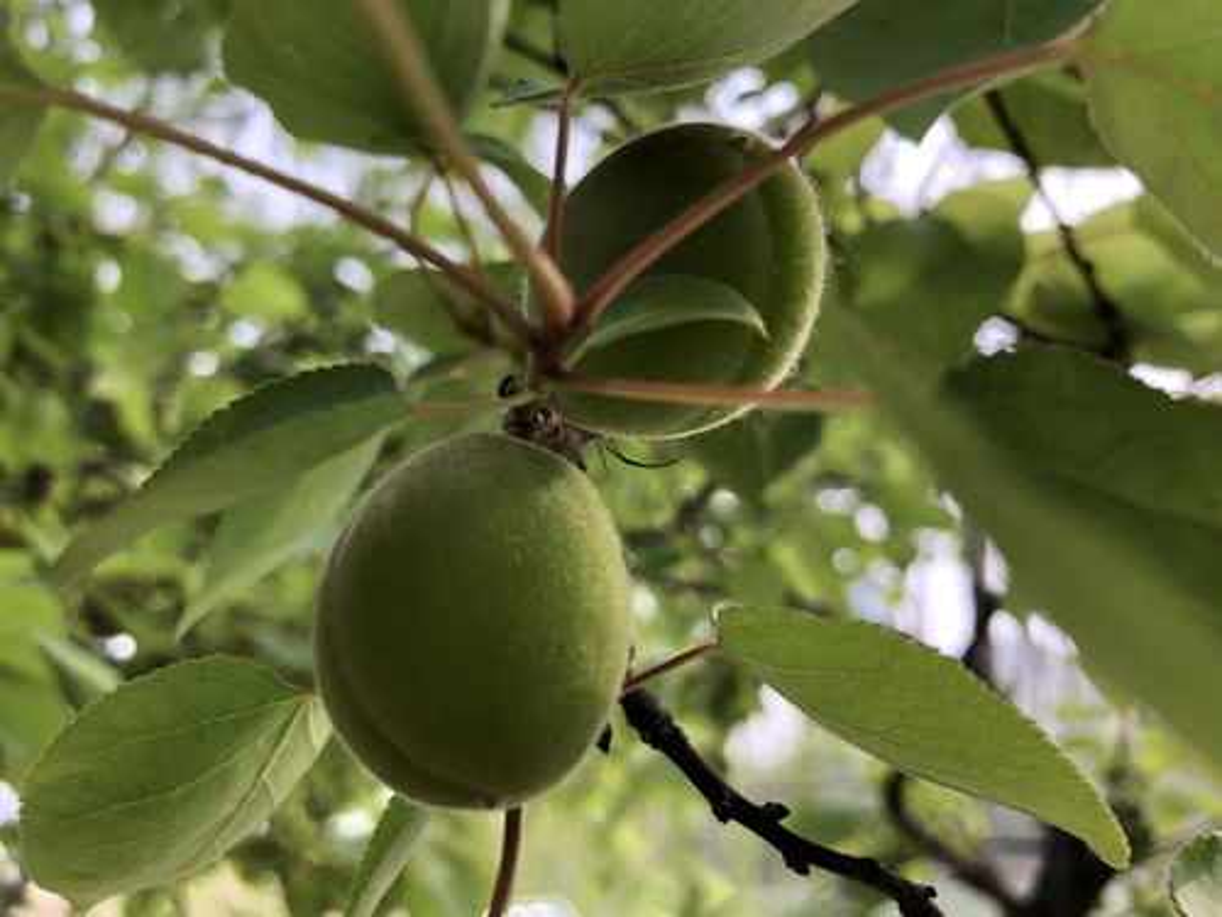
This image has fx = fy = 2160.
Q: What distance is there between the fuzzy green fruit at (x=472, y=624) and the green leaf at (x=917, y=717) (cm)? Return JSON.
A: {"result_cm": 5.1}
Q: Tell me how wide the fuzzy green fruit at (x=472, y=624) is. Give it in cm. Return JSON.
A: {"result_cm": 3.0}
